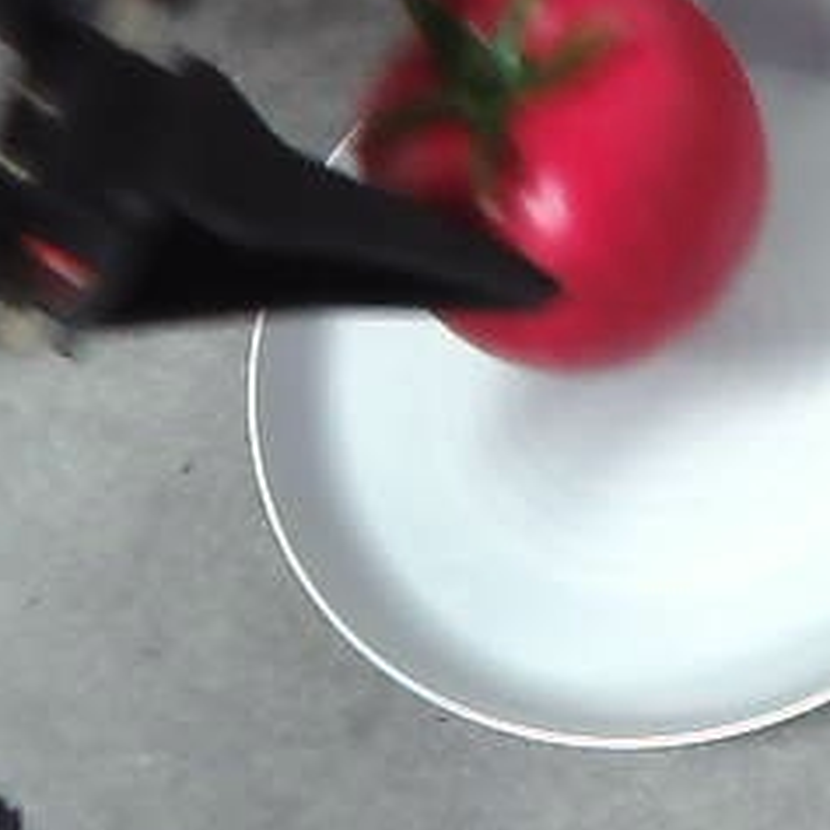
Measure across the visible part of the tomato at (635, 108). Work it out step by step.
Actual size ≈ 5.9 cm
Endpoints: (467, 206), (733, 52)
Apparent size = √((733 - 467)² + (206 - 52)²) = 307 px
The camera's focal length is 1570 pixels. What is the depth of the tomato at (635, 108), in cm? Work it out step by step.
Depth = focal length · actual size / apparent size = 1570 · 5.9 / 307 = 30.2 cm
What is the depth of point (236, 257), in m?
0.262
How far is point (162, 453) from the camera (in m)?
0.393
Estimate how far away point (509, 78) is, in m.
0.279
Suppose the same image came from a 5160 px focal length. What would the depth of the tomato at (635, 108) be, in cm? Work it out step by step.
Depth = focal length · actual size / apparent size = 5160 · 5.9 / 307 = 99.2 cm
